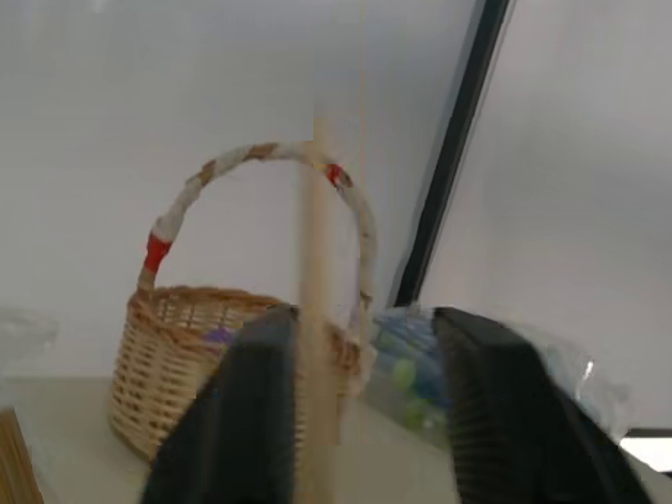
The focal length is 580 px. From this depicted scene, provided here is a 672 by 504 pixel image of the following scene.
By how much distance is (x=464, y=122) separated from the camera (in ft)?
2.949

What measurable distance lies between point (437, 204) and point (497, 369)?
0.877 meters

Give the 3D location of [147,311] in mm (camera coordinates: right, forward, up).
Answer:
(-159, 481, -50)

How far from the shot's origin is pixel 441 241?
3.278 feet

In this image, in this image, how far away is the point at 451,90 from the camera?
2.967 ft

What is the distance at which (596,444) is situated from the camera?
70mm

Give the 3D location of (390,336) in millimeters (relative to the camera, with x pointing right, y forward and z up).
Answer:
(66, 708, -103)

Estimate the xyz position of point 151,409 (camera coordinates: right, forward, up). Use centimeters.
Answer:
(-14.5, 44.6, -12.4)

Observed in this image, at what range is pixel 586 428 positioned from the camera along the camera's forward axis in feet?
0.233

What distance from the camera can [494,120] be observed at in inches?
35.50

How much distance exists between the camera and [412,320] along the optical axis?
734mm

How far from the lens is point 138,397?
1.501 ft

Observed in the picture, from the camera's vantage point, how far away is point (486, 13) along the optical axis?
867mm
